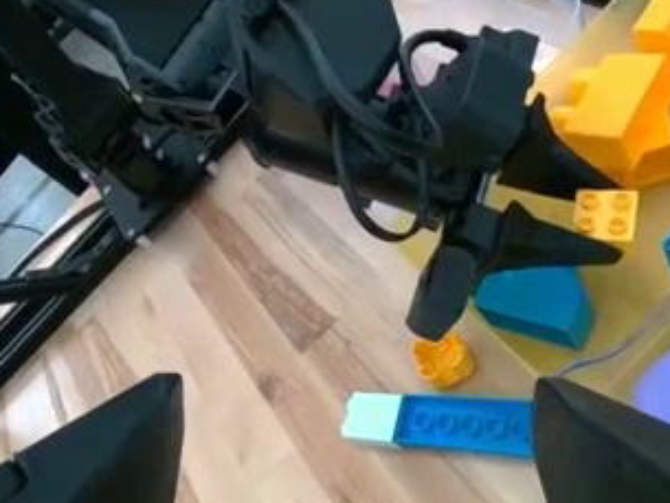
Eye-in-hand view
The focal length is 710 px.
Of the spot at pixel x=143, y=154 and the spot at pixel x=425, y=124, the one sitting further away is the spot at pixel x=143, y=154.
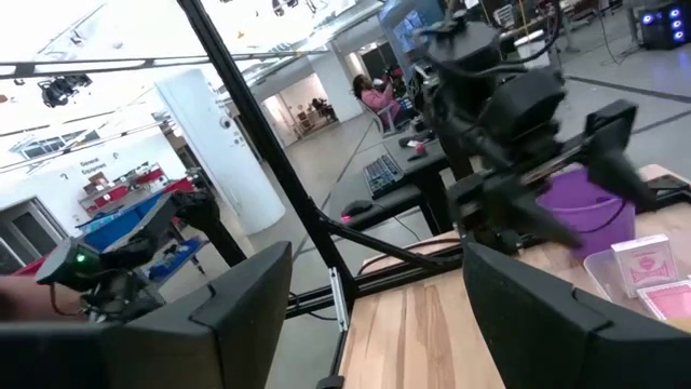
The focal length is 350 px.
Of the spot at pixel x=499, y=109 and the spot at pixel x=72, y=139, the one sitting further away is the spot at pixel x=72, y=139.
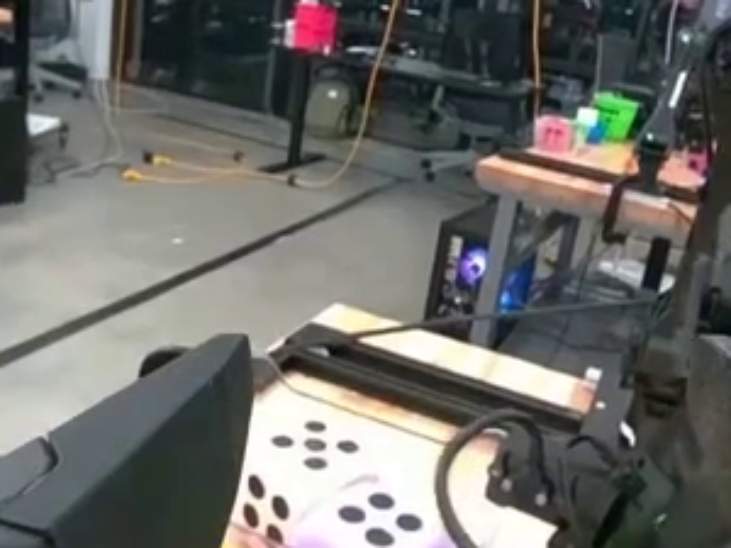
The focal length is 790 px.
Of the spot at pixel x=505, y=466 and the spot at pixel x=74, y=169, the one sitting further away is the spot at pixel x=74, y=169.
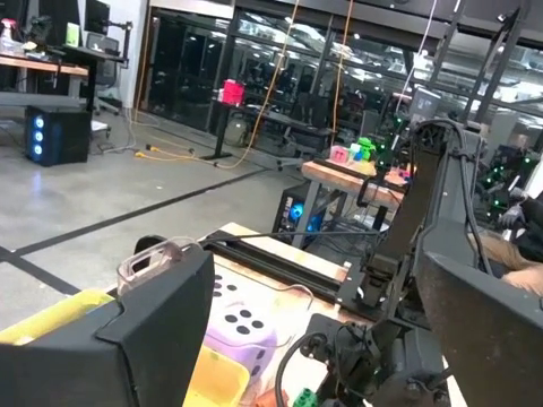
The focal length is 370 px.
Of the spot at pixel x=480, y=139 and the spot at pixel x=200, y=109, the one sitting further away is the spot at pixel x=200, y=109.
